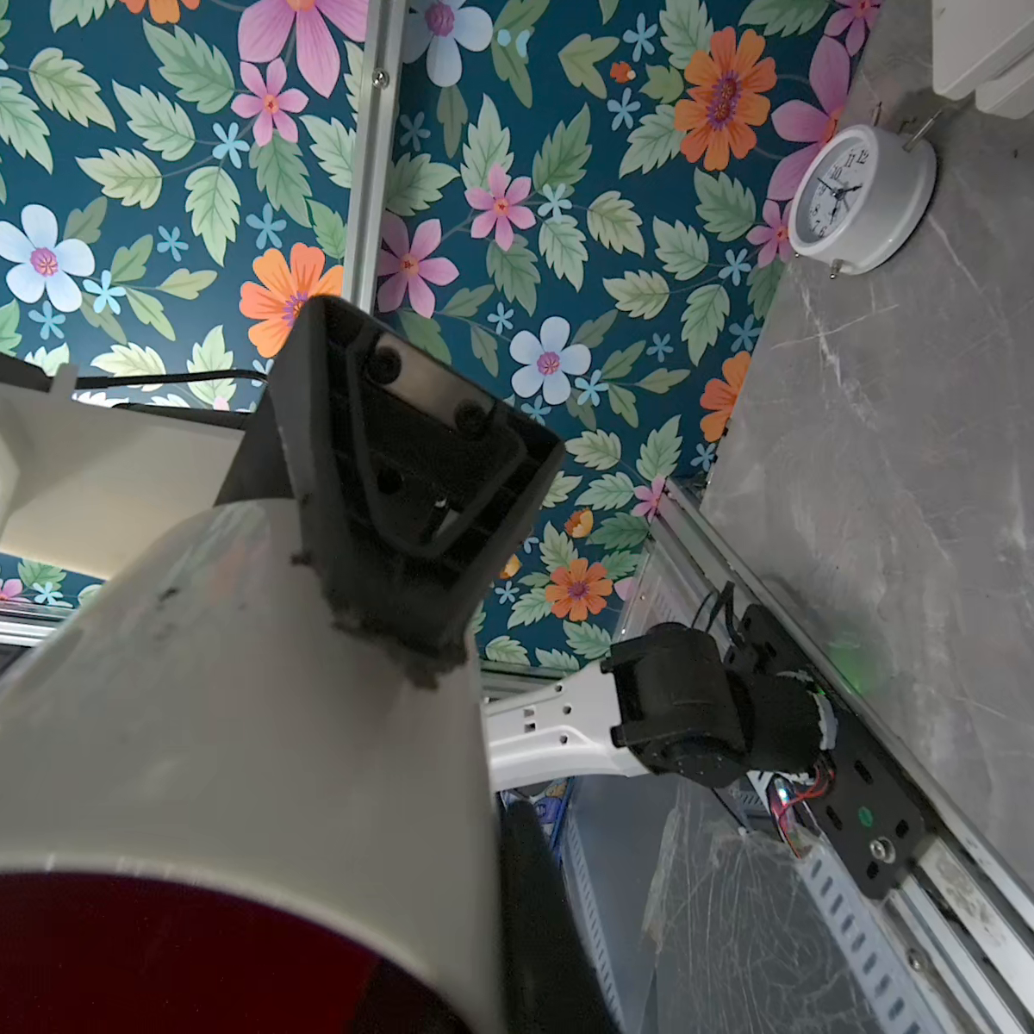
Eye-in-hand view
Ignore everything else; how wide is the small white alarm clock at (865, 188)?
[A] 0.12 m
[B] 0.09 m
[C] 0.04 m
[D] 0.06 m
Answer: B
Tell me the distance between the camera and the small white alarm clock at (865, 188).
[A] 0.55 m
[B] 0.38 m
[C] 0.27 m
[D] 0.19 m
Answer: B
